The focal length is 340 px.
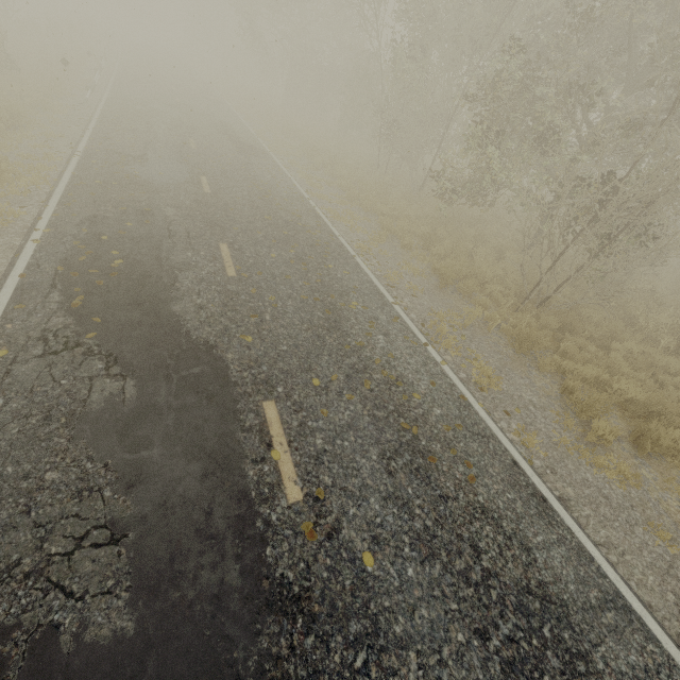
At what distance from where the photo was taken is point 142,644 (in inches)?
110

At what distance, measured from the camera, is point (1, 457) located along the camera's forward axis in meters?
3.68

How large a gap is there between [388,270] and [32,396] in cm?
806

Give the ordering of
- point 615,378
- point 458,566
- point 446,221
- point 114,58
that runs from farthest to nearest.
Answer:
point 114,58, point 446,221, point 615,378, point 458,566

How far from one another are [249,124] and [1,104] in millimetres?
12718

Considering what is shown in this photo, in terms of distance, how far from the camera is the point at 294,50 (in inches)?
1084

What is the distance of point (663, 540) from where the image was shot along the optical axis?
197 inches

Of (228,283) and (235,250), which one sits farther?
(235,250)

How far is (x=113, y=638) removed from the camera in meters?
2.79

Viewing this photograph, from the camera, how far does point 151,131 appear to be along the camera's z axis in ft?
47.5

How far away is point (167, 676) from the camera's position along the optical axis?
106 inches

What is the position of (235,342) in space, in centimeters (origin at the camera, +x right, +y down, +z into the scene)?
(-177, 4, 574)

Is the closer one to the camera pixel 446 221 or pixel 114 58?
pixel 446 221

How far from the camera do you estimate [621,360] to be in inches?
322

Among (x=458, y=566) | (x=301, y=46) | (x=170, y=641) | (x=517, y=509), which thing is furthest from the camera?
(x=301, y=46)

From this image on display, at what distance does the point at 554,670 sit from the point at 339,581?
88.0 inches

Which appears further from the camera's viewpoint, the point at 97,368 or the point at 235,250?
the point at 235,250

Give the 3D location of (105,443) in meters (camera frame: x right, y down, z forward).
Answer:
(-2.76, 1.22, 4.00)

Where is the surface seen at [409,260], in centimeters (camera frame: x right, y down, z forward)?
(222, -252, 1084)

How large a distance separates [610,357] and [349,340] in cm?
665

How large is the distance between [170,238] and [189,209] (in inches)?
73.6

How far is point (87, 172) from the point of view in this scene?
9.92 metres
